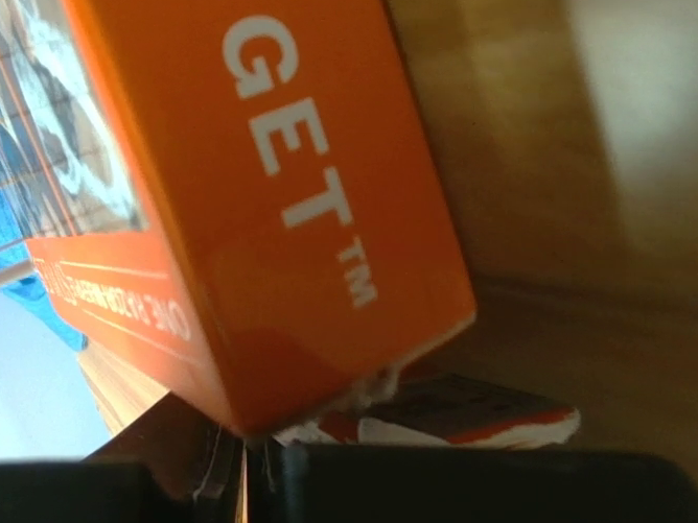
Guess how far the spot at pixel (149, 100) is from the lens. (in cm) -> 6.6 cm
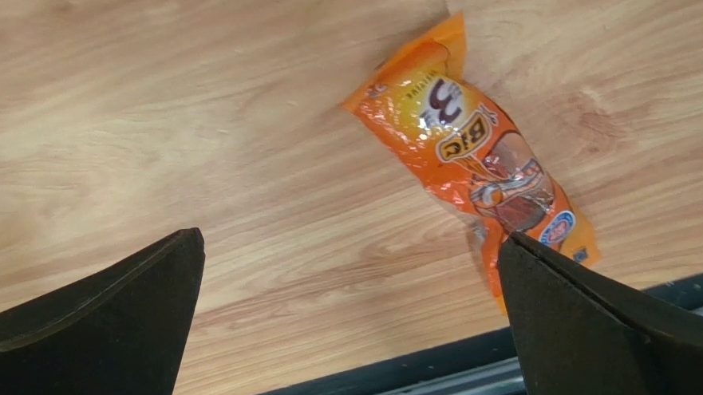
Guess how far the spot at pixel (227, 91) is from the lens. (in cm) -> 28.1 cm
